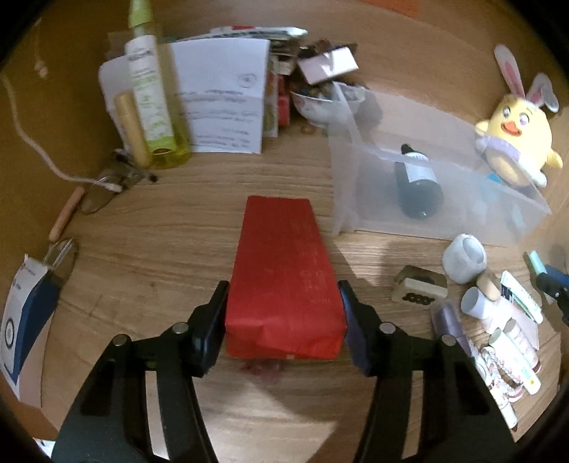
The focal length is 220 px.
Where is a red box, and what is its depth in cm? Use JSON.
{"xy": [283, 281], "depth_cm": 10.4}
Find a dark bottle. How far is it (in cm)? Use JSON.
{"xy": [418, 183], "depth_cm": 11.8}
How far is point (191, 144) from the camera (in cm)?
24.0
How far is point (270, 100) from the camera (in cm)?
22.7
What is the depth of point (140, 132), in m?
0.185
